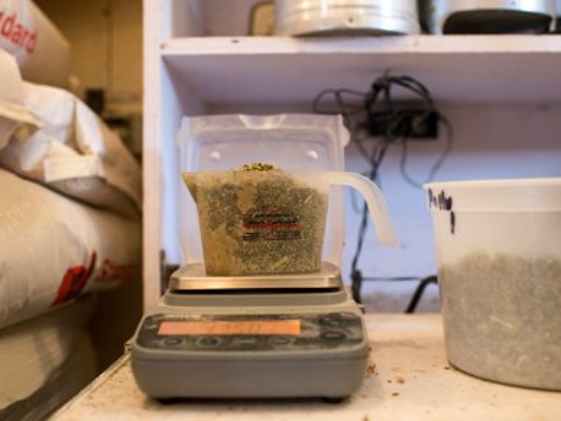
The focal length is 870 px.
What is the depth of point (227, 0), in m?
1.117
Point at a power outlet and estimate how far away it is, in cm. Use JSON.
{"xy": [404, 123], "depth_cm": 107.0}
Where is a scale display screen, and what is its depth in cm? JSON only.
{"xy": [230, 327], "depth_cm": 66.7}
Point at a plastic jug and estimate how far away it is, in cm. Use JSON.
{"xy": [272, 219], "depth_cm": 72.8}
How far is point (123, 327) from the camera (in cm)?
114.2
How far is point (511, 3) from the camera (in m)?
0.859
